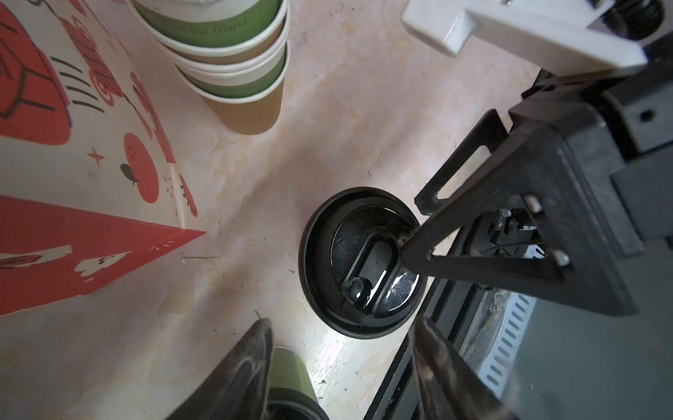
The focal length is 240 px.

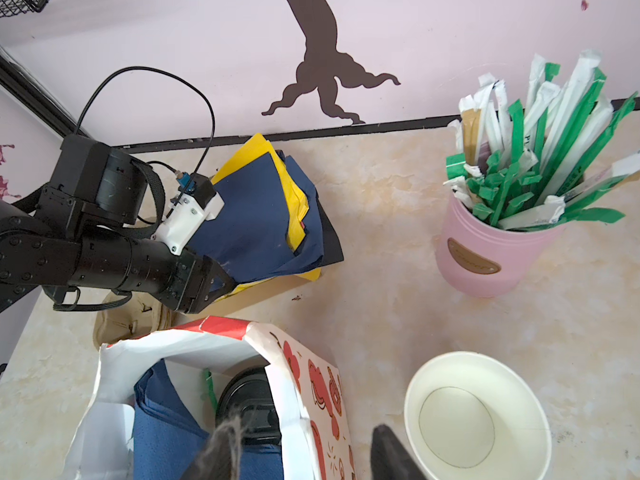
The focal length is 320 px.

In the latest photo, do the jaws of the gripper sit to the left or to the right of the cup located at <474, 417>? Left
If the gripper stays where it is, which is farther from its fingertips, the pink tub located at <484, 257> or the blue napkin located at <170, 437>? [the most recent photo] The pink tub
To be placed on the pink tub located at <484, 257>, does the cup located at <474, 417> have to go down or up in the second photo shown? Up
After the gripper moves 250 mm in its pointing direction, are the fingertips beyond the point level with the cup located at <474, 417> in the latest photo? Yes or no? Yes
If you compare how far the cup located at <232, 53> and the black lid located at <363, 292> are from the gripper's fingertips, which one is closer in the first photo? The black lid
